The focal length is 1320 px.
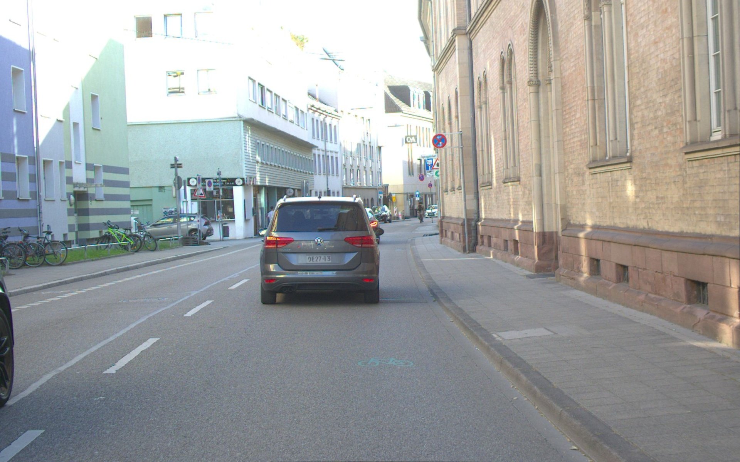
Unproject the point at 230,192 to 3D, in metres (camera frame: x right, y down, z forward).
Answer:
(-7.03, -1.71, 67.68)

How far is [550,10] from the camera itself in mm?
22852

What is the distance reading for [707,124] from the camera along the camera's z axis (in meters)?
12.9

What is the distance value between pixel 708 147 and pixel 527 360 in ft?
9.29

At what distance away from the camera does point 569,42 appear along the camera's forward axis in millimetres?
20718

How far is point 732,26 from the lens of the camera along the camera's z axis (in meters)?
12.8

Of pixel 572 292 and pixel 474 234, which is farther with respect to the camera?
pixel 474 234

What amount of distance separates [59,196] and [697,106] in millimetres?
33703

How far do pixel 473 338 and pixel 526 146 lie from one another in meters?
13.2

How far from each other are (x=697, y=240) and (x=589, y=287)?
227 inches

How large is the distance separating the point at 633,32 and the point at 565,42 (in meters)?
3.95

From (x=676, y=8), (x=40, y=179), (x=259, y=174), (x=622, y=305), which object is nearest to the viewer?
(x=676, y=8)

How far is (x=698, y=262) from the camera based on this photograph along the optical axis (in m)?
12.9

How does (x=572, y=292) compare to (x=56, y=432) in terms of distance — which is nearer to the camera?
(x=56, y=432)

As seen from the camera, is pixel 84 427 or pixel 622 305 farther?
pixel 622 305

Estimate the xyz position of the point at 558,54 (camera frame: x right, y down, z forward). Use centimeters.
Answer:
(340, -304, 2346)

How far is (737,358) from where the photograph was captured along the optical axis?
10.8m

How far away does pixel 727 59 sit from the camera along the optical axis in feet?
41.7

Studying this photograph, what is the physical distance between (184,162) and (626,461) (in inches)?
2524

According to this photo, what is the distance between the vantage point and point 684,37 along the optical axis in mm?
13409

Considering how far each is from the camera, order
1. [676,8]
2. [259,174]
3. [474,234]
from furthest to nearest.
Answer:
[259,174] > [474,234] > [676,8]

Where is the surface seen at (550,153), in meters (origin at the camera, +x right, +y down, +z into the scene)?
(3.27, -1.29, 23.58)

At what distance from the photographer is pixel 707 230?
12854 millimetres
